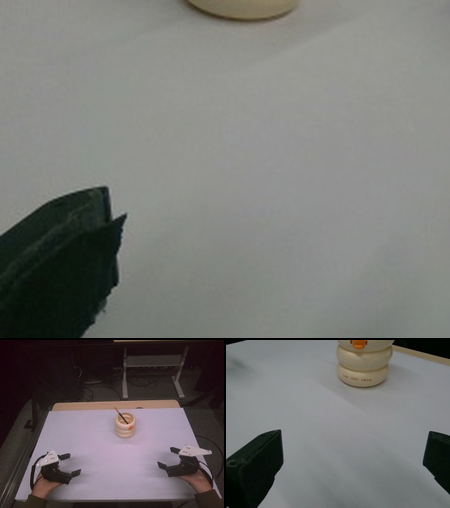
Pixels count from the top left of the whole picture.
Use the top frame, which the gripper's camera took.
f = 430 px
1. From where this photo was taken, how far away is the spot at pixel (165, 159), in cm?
It's 22.6 cm away.
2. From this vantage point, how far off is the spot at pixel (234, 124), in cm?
Its depth is about 24.7 cm.
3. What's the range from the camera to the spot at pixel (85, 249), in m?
It's roughly 0.076 m from the lens.
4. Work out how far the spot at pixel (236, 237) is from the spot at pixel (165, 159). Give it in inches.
About 2.4 in.
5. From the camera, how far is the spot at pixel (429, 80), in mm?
Somewhere near 289 mm.
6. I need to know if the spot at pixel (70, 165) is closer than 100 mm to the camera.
no
